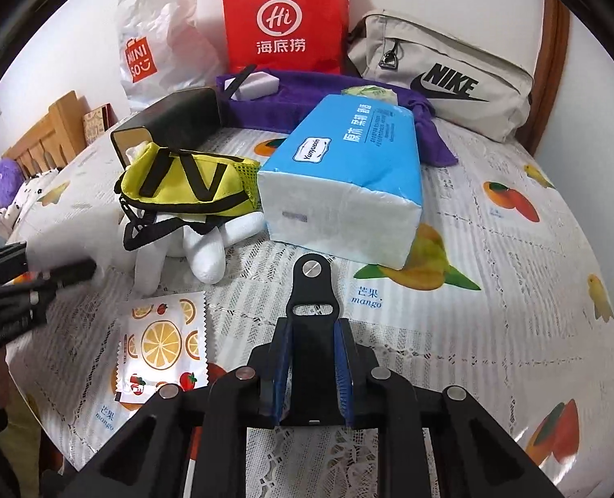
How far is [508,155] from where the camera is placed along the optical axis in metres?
0.29

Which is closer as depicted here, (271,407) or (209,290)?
(271,407)

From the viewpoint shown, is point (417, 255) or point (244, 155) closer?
point (417, 255)

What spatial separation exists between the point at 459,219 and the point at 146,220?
0.23 meters

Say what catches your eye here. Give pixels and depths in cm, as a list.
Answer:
- squashy blue tissue pack (343, 164): 12.3 cm
- stiff black strap plate (313, 310): 12.9 cm

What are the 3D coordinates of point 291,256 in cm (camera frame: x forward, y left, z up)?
(15.6, 0.9, -0.5)

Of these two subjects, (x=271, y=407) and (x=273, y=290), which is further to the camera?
(x=273, y=290)

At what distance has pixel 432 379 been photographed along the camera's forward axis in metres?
0.10

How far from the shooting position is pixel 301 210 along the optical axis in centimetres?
13.6

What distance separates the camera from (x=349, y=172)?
0.392 feet

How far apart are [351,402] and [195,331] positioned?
9.4 centimetres

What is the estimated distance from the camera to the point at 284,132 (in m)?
0.27

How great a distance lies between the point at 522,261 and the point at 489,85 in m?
0.34

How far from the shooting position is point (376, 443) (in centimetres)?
8.5

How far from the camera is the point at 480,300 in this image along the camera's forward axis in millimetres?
133

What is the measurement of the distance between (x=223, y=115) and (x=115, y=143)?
5.53 inches

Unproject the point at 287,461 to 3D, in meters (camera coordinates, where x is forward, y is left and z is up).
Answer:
(0.082, 0.009, -0.095)

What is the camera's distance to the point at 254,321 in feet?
0.42
